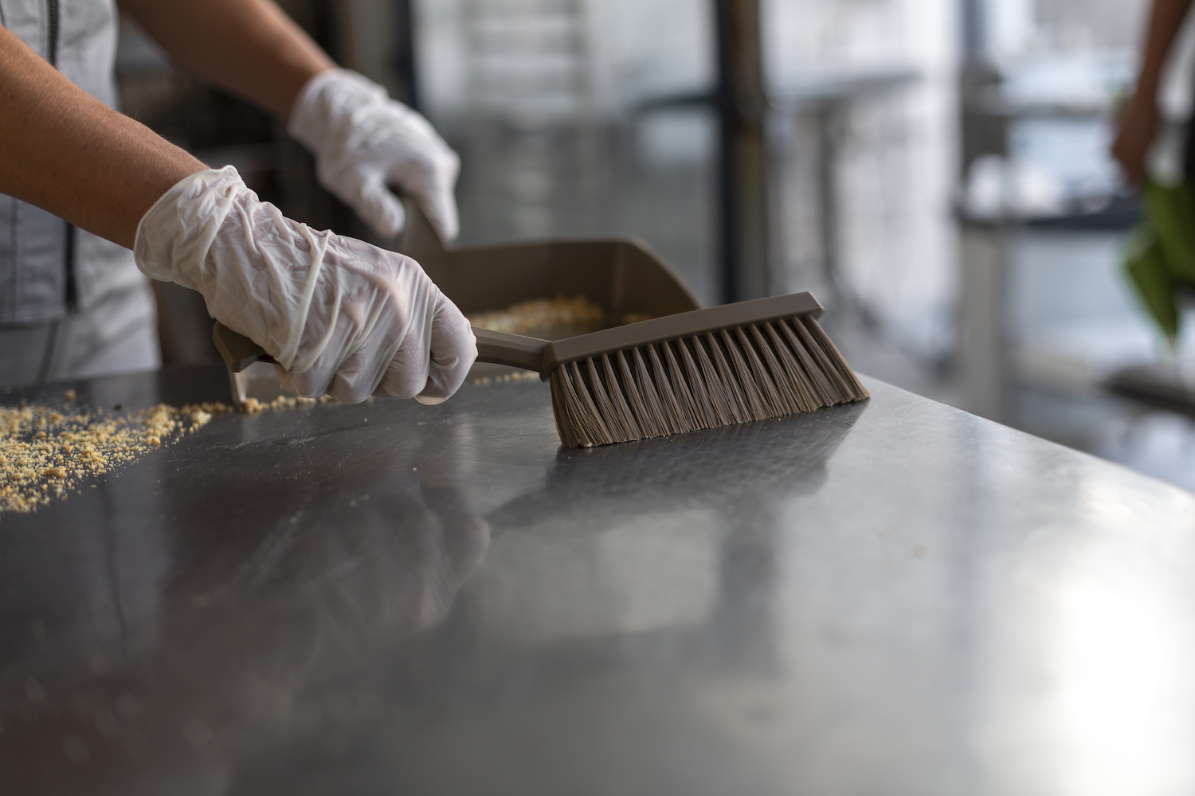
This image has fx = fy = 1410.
The point at 122,293 lies at a distance from the dustpan seen at 523,282 of about 0.281 metres.
The 3D distance between the white latex glove seen at 308,295 and the hand brush seen at 668,369 comes to 0.165 metres.
The straight-line distance between the point at 359,626 and the point at 224,191 is 0.221 metres.
The hand brush has a depth from the camera of 0.642 metres.
The distance from the camera to the dustpan comes out to 0.843 metres.
The depth of the white latex glove seen at 308,295 is 0.585 metres.
